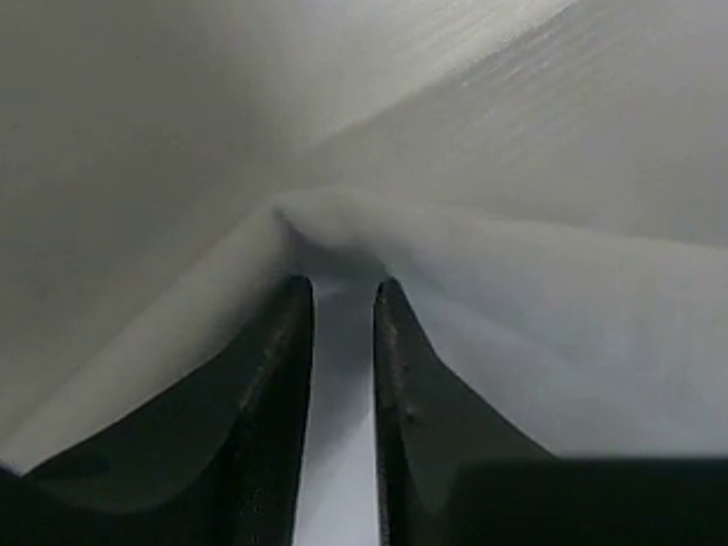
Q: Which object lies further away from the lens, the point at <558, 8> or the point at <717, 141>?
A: point at <717, 141>
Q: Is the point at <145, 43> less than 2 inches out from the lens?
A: No.
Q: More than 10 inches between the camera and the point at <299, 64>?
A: No.
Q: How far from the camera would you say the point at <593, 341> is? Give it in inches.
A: 7.6
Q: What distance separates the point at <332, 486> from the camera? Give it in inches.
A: 7.3
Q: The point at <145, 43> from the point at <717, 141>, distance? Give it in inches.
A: 5.8
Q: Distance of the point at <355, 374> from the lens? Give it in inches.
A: 6.7
